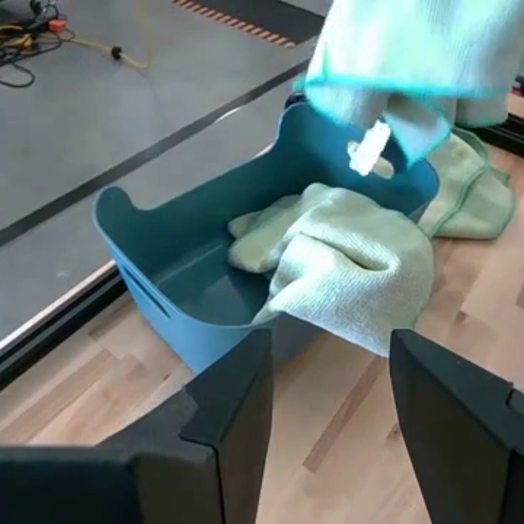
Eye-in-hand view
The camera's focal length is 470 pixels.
What's the lateral misalignment of the teal basket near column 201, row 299 relative to the jaws in cm? -> Left: 10 cm.
would 20 cm of forward travel leave the gripper short of the teal basket -> Yes.
